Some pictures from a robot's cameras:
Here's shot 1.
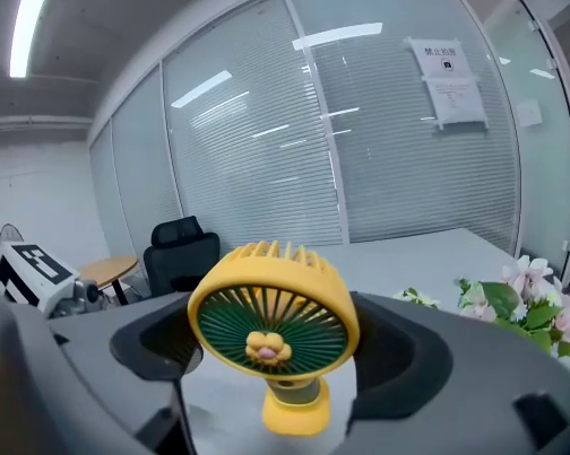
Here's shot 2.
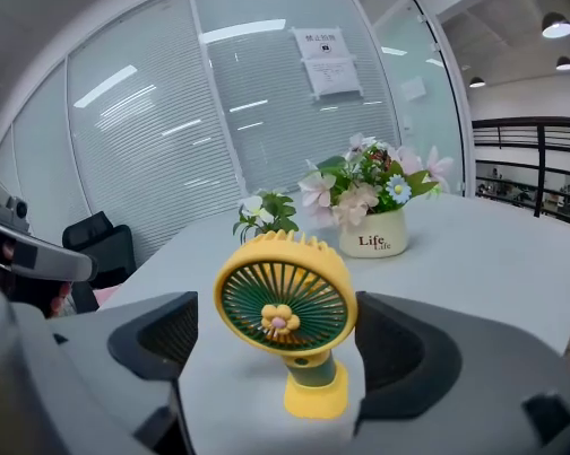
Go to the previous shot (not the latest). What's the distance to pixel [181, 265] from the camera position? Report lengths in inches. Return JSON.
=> {"value_in": 36.2}
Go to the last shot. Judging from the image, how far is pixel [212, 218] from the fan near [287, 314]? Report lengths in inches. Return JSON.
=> {"value_in": 35.9}
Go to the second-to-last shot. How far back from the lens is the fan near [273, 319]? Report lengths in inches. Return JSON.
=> {"value_in": 3.2}
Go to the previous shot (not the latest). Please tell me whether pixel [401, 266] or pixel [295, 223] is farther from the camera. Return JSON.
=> {"value": "pixel [295, 223]"}
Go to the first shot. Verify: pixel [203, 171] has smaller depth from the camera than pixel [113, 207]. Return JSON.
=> {"value": true}
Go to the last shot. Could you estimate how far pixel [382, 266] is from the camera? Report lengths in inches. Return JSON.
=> {"value_in": 9.7}
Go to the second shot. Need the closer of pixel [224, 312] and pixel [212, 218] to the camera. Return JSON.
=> {"value": "pixel [224, 312]"}
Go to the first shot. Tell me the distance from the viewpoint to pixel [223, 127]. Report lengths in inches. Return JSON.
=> {"value_in": 33.9}
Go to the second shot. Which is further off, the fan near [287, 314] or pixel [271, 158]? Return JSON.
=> {"value": "pixel [271, 158]"}
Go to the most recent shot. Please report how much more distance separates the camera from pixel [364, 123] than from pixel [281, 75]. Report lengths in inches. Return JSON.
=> {"value_in": 6.4}
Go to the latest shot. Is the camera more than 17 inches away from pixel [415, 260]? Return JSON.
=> {"value": false}
